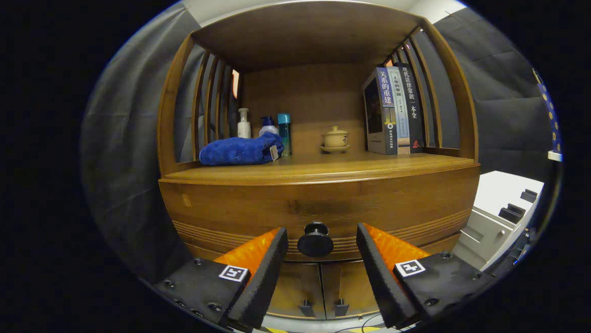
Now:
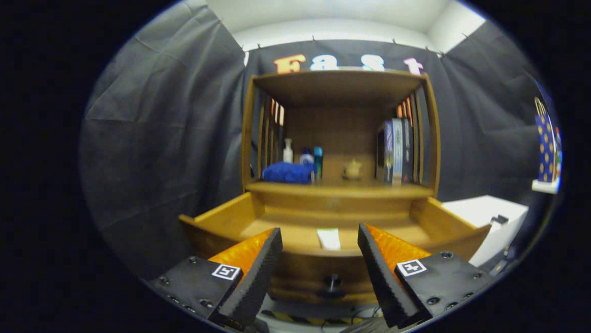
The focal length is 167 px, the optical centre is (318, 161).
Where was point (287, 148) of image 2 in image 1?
[243, 120]
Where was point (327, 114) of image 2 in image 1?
[294, 74]
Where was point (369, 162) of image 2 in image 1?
[357, 129]
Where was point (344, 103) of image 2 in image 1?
[315, 57]
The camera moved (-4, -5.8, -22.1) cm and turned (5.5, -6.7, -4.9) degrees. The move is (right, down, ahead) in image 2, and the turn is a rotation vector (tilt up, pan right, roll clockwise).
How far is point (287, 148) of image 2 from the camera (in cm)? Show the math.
In image 1: (243, 120)
Lens distortion: too large to triangulate
Depth ≈ 79.0 cm
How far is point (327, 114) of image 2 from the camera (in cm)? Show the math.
In image 1: (294, 74)
Lens distortion: too large to triangulate
Depth ≈ 81.4 cm
